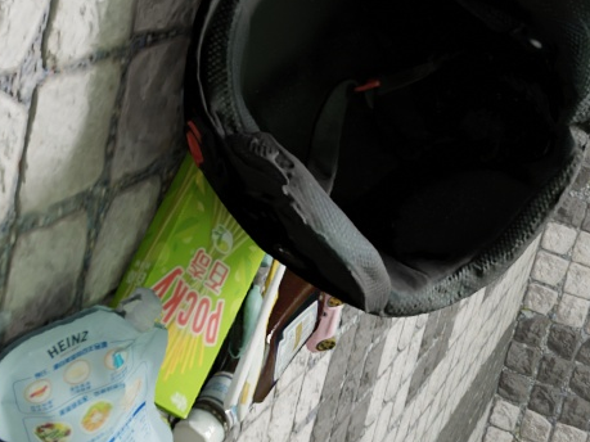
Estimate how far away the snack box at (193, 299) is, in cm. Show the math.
Edge pixels: (187, 155), (178, 418)
Physical span: about 17.0 cm
Span in pixels = sqrt((187 - 178)^2 + (418 - 155)^2) = 263 px
Focal length: about 1180 px
Depth = focal length * physical span / span in pixels = 1180 * 17.0 / 263 = 76.3 cm
